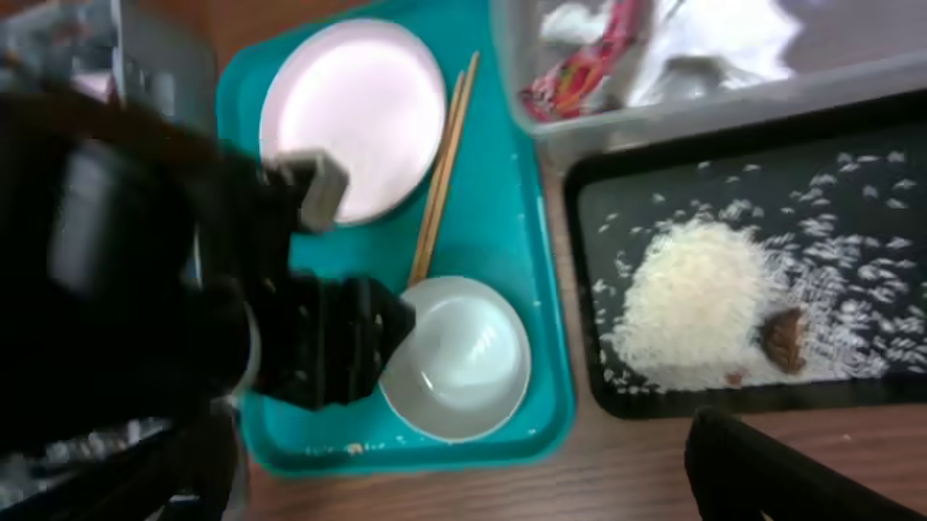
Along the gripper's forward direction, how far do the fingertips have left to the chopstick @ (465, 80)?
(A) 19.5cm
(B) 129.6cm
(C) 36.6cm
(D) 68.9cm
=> (C) 36.6cm
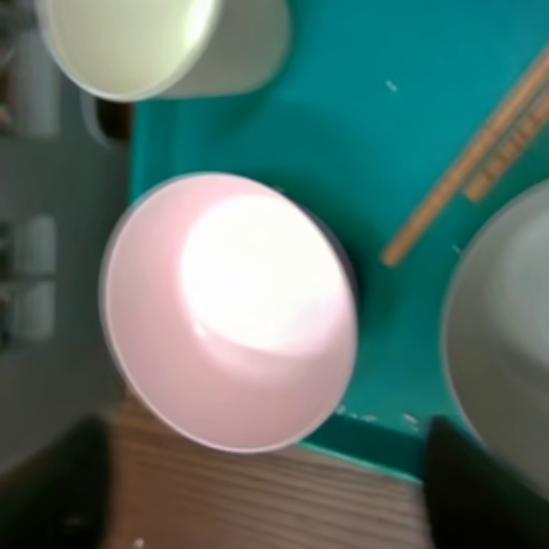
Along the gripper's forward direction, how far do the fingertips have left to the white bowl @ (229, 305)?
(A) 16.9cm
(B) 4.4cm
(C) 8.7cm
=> (A) 16.9cm
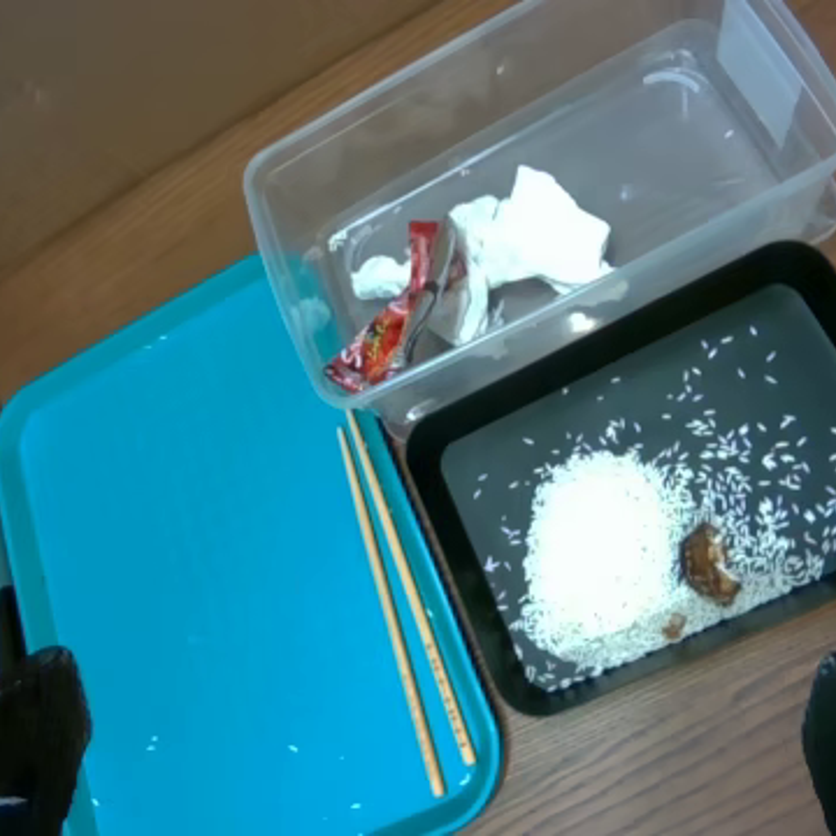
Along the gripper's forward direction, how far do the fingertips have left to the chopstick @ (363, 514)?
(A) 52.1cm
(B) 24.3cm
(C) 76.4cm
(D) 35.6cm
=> (D) 35.6cm
